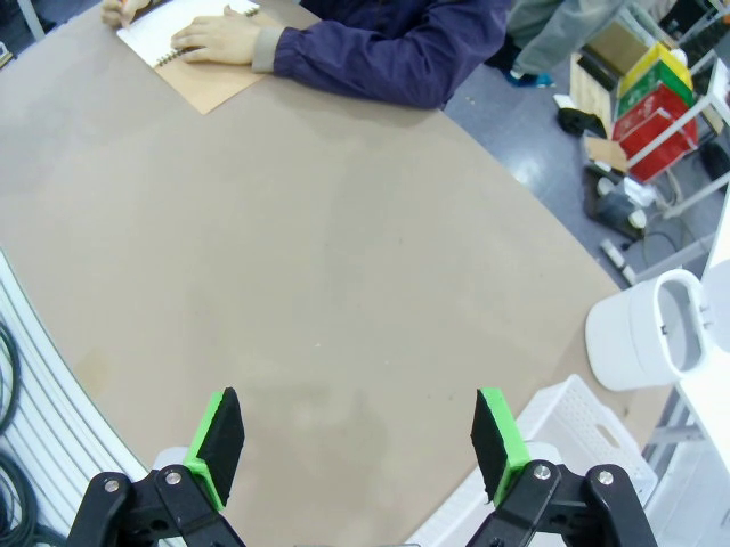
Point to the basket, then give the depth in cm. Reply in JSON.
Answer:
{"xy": [570, 427], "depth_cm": 45.9}

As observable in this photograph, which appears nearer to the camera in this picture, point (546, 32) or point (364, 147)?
point (364, 147)

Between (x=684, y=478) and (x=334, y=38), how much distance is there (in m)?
1.948

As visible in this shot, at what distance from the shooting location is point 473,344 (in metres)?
0.474

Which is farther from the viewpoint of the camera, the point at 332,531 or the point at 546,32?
the point at 546,32

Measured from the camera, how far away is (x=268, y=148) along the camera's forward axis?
498mm

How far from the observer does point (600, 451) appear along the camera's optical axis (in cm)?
43.9

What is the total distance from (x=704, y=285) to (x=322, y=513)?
1.772ft

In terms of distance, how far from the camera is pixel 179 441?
383 mm

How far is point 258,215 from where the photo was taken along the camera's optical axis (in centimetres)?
47.0

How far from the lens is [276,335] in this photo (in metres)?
0.436

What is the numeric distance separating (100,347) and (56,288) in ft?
0.321

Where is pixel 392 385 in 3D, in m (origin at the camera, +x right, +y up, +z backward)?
(0.029, -0.111, -0.443)

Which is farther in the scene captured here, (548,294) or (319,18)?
(319,18)

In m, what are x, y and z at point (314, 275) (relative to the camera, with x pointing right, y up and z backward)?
(-0.058, 0.010, -0.463)

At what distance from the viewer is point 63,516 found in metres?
0.426

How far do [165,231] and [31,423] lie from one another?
1.268 feet

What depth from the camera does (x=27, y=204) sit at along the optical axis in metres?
0.415
